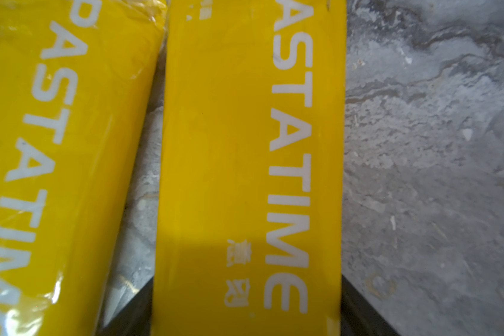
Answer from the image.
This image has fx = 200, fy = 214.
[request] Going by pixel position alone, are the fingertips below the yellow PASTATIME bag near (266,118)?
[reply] yep
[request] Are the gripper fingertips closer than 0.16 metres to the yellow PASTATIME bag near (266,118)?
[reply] yep
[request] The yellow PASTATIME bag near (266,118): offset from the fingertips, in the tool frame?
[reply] right by 0.007 metres, up by 0.070 metres and forward by 0.010 metres
